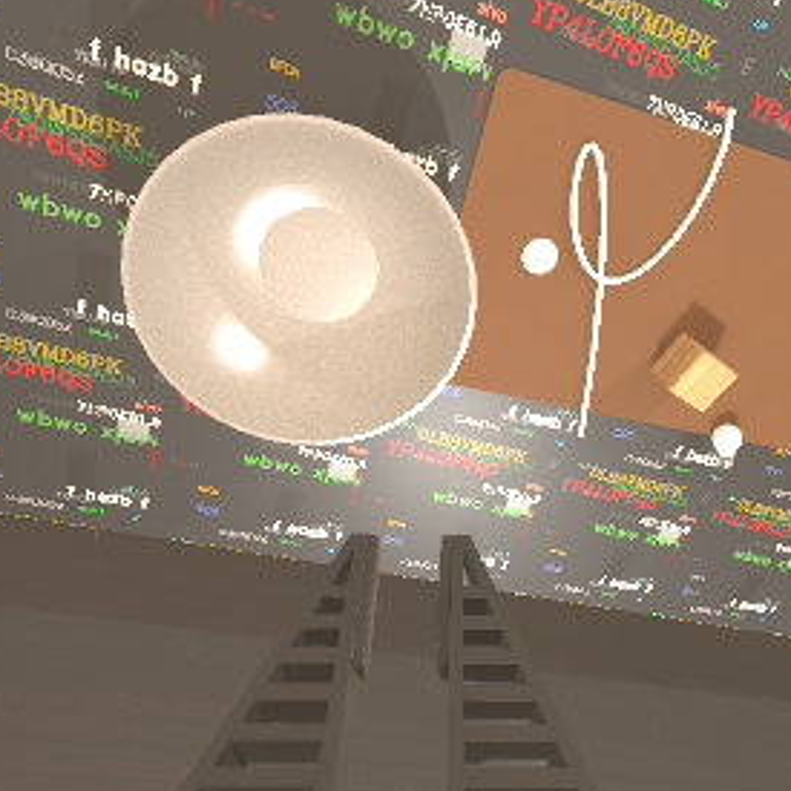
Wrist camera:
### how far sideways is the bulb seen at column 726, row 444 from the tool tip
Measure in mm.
right: 222 millimeters

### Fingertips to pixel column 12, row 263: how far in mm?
363 millimeters

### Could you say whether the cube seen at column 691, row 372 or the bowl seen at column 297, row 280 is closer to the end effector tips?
the bowl

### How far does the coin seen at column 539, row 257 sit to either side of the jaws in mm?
right: 64 millimeters

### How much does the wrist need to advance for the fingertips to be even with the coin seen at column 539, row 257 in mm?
272 millimeters

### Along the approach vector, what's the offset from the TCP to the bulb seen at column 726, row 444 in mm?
232 millimeters

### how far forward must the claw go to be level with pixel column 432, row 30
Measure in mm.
302 millimeters

